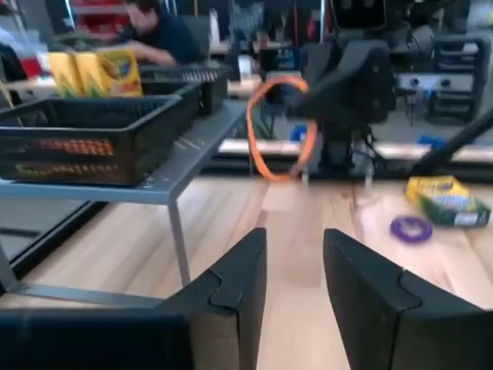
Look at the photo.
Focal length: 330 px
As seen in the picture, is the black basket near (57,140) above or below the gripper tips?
above

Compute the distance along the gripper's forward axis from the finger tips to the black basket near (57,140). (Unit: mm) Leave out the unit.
151

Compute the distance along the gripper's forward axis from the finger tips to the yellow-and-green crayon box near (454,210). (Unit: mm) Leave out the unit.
306

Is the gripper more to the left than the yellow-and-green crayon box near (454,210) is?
yep

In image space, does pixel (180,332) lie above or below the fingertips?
below

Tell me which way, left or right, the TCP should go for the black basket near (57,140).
left

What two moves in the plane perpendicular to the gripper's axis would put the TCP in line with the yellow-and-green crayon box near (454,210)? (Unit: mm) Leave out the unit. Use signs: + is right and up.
[237, -121]

